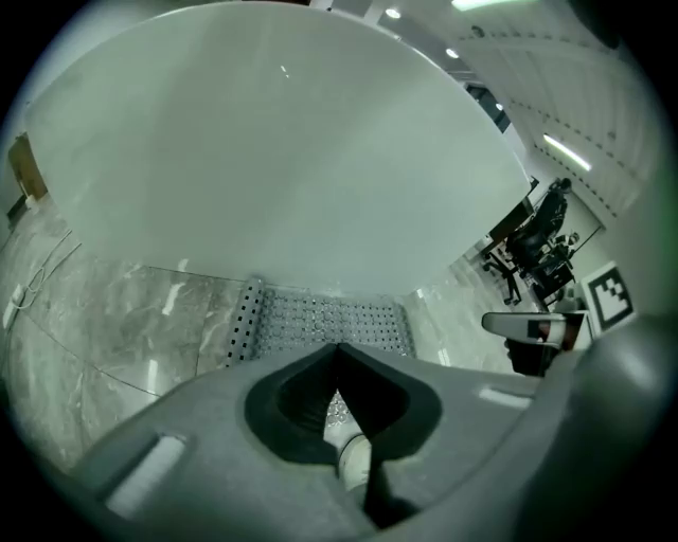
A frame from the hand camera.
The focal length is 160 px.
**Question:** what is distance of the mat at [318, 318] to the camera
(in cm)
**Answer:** 44.6 cm.

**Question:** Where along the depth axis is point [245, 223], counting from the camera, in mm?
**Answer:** 287 mm.

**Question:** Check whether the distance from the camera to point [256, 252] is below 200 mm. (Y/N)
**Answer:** N.

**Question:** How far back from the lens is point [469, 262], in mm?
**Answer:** 1152 mm.

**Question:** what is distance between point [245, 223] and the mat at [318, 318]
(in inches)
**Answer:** 12.2 in.

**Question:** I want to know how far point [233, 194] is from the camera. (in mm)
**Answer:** 236 mm.

